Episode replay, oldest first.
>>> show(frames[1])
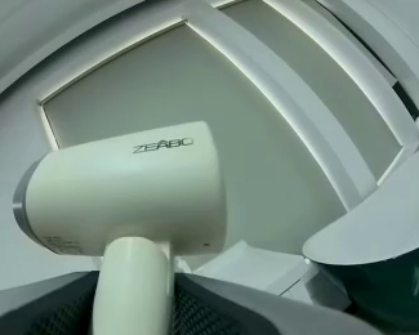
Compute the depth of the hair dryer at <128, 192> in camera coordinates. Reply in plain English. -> The hair dryer at <128, 192> sits about 0.080 meters away.
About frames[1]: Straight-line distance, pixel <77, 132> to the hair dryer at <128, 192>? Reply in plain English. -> Straight line: 1.539 meters.
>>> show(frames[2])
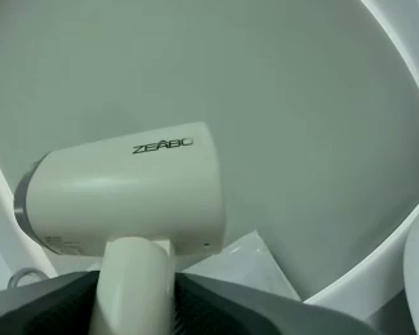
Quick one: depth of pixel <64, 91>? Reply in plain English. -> Maybe 0.511 meters.
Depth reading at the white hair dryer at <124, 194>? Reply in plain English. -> Close to 0.078 meters.
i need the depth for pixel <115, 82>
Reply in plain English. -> About 0.514 meters.
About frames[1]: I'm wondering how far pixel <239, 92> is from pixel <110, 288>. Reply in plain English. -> 1.551 meters
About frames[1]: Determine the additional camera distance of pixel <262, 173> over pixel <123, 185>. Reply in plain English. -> Approximately 1.241 meters.
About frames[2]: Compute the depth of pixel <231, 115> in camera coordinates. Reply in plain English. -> It's about 0.528 meters away.
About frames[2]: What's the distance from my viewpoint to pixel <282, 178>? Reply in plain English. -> About 0.541 meters.
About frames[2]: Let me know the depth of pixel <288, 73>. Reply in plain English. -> It's 0.523 meters away.
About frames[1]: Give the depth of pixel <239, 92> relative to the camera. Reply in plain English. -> Approximately 1.468 meters.
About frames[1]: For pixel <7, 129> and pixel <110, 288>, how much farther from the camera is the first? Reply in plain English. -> My estimate is 0.946 meters.
